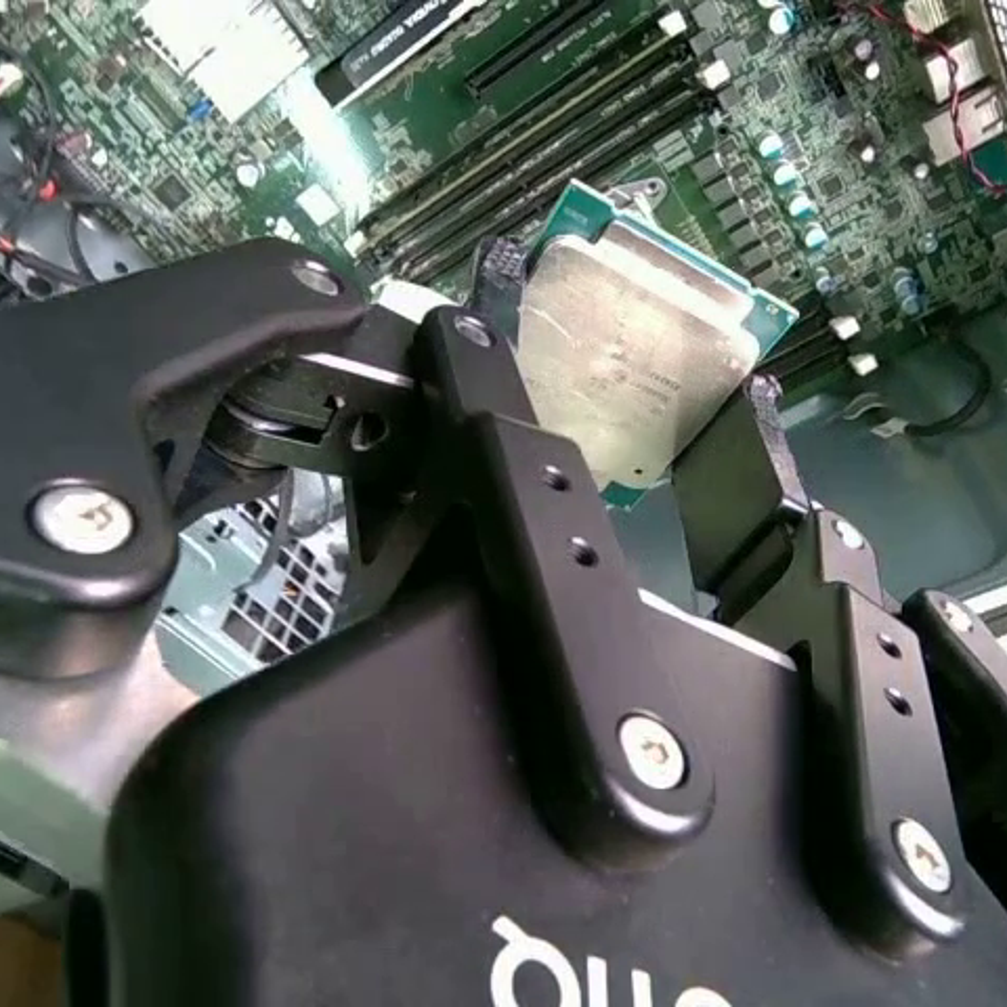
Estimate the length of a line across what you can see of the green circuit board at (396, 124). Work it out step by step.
Real span: about 34.7 cm
Opposite edges: (57, 90), (972, 182)
Span in the image = sqrt((972 - 57)^2 + (182 - 90)^2) = 920 px
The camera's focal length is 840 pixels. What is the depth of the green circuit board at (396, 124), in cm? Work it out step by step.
Distance from the camera = focal length * real span / span in the image = 840 * 34.7 / 920 = 31.7 cm
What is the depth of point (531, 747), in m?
0.068
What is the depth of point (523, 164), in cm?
31.6
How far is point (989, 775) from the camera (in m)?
0.108
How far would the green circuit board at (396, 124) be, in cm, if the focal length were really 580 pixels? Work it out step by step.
Distance from the camera = focal length * real span / span in the image = 580 * 34.7 / 920 = 21.9 cm
